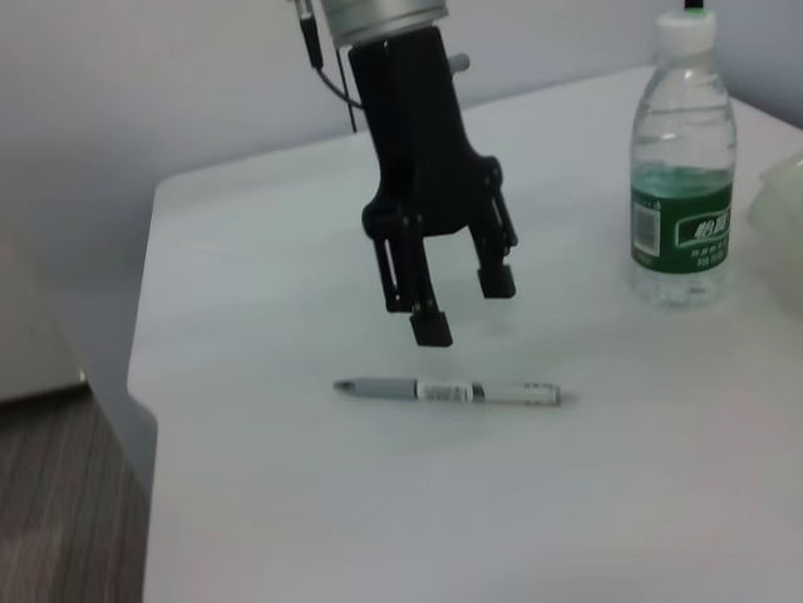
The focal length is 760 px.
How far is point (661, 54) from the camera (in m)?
0.43
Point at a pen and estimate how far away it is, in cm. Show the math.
Location: (451, 393)
Edges: (334, 386), (561, 395)
Apparent size = √((561 - 334)² + (395 - 386)²) = 227 px
True size ≈ 13.9 cm
Depth = focal length · true size / apparent size = 760 · 13.9 / 227 = 46.5 cm
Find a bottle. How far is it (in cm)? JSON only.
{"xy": [681, 163], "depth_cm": 44.1}
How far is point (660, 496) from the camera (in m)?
0.37
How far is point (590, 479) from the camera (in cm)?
38.6
